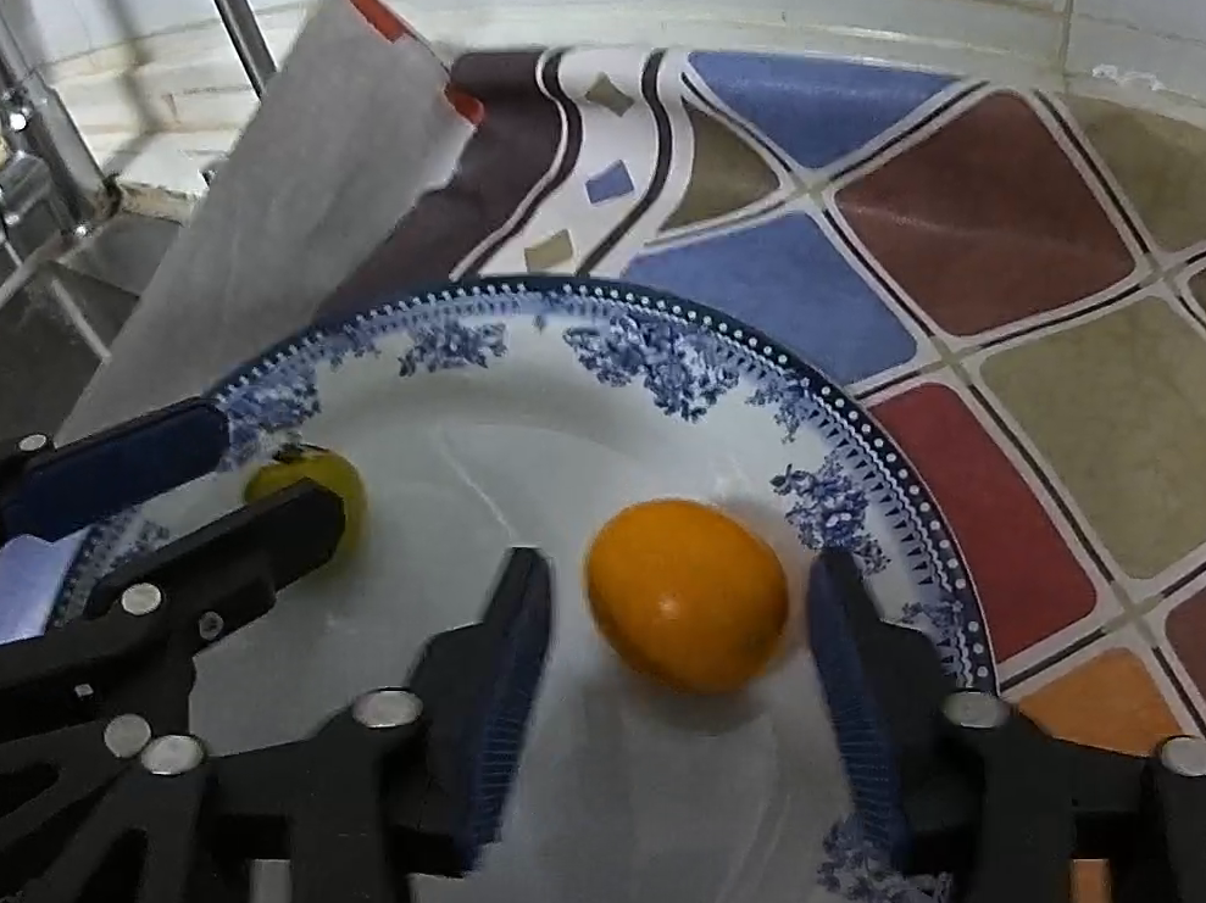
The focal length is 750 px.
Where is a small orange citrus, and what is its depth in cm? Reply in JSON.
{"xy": [684, 590], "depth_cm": 11.2}
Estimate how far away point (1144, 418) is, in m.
0.154
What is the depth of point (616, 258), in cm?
21.4
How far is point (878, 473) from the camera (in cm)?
14.3
